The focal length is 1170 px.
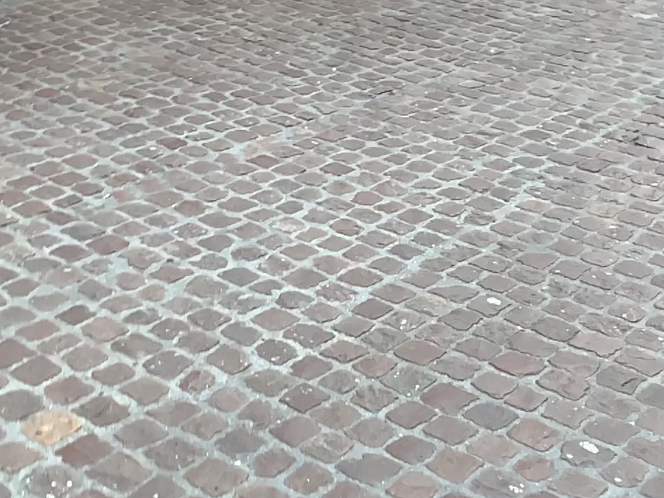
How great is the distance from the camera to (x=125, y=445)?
240 centimetres

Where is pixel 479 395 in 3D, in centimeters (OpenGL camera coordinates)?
(32, -32, -259)

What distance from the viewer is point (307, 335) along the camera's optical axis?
111 inches

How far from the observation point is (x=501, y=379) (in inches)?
104

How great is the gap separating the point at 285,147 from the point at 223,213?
568mm

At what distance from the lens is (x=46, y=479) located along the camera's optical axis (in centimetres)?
229

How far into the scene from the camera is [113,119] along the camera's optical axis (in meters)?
4.13

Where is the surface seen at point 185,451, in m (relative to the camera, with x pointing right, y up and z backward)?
(-0.30, -0.41, -2.38)

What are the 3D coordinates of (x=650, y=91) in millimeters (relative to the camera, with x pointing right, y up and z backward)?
(1232, 608, -4545)

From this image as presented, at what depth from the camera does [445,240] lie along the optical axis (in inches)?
131

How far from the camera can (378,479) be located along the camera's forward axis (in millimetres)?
2308

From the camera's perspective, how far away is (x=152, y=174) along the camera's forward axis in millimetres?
3699

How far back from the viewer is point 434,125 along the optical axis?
4.17 meters
